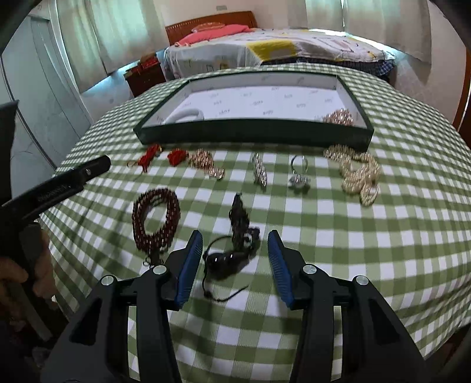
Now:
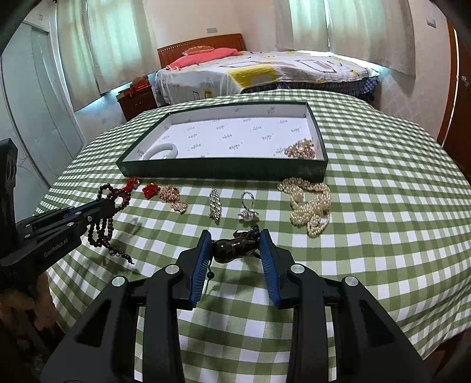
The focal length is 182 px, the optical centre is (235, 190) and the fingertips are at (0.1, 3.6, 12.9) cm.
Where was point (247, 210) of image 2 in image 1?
[297, 175]
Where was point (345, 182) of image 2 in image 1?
[385, 155]
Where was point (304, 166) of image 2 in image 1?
[350, 134]
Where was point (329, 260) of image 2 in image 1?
[383, 231]
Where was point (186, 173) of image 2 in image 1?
[219, 137]
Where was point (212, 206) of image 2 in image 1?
[258, 171]
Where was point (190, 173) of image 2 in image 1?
[224, 137]
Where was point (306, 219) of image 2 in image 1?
[358, 187]
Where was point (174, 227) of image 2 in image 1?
[211, 196]
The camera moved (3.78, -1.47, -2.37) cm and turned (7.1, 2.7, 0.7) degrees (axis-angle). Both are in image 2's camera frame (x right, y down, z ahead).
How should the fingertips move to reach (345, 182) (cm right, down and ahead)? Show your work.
Same point in image 1: (385, 155)
Lens distortion: too large to triangulate
Depth: about 20.3 cm
Right of the camera: about 14.1 cm
Down from the camera: about -1.0 cm
Offset = (right, down, depth) - fingertips = (14.1, -1.0, 20.3) - (0.1, 3.6, 12.9) = (14.0, -4.6, 7.4) cm
If I closed now, would that point be between the fingertips? no
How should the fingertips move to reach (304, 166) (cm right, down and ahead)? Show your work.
Same point in image 1: (350, 134)
Lens distortion: too large to triangulate
Depth: about 19.5 cm
Right of the camera: about 7.8 cm
Down from the camera: about -2.6 cm
Offset = (right, down, depth) - fingertips = (7.8, -2.6, 19.5) - (0.1, 3.6, 12.9) = (7.7, -6.2, 6.6) cm
If I closed now, would that point be between the fingertips? no
